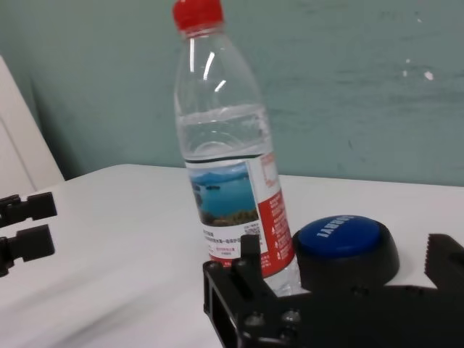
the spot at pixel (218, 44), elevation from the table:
19.7 centimetres
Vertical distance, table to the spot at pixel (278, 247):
5.6 centimetres
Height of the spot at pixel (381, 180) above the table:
0.0 centimetres
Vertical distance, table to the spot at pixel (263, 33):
20.5 centimetres
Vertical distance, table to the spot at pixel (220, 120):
15.1 centimetres
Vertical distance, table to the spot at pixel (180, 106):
16.4 centimetres
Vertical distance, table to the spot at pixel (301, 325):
12.6 centimetres
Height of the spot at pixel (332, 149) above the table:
4.0 centimetres
